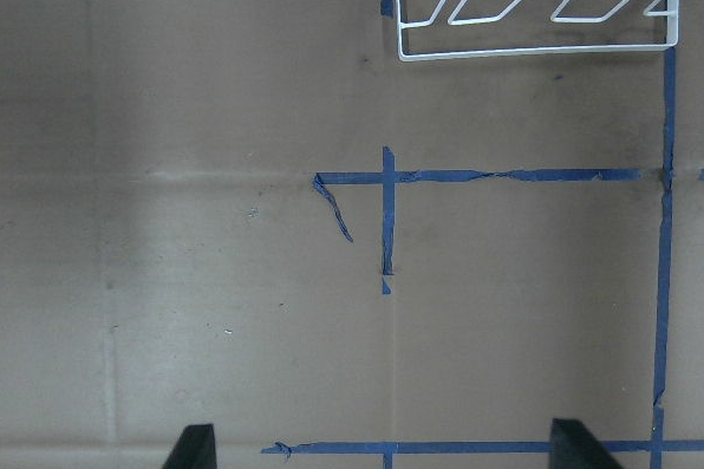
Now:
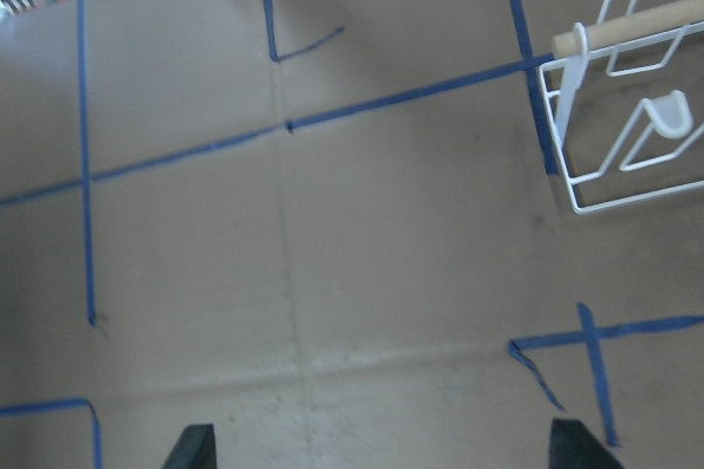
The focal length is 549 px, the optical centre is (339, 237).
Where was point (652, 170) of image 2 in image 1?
[475, 30]
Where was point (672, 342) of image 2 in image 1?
[454, 192]
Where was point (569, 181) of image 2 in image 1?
[400, 25]
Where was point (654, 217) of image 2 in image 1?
[466, 77]
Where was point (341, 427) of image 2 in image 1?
[136, 239]
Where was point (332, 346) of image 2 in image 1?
[134, 157]
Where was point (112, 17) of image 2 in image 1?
out of view
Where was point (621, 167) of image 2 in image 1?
[449, 20]
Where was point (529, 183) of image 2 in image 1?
[363, 19]
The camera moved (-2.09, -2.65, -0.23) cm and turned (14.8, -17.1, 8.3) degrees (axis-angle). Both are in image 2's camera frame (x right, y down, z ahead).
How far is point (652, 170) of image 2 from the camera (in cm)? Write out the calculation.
Same point in image 1: (475, 30)
Lens distortion: small
With the camera's turn undone = (475, 30) rotated by (-14.8, 17.1, -8.3) degrees = (628, 136)
Parallax in y = 136 - 170 = -34 px
Pixels from centre = 136 - 237 = -101 px
Depth = (focal length * move down - pixels from centre * move ahead) / parallax = (549 * (-2.65) - (-101) * (-0.23)) / (-34) = (-1454.85 - 23.23) / (-34) = -1478.08 / (-34) = 43.5 cm
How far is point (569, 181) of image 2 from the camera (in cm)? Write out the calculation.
Same point in image 1: (400, 25)
Lens distortion: small
With the camera's turn undone = (400, 25) rotated by (-14.8, 17.1, -8.3) degrees = (544, 149)
Parallax in y = 149 - 181 = -32 px
Pixels from centre = 149 - 237 = -88 px
Depth = (focal length * move down - pixels from centre * move ahead) / parallax = (549 * (-2.65) - (-88) * (-0.23)) / (-32) = (-1454.85 - 20.24) / (-32) = -1475.09 / (-32) = 46.1 cm
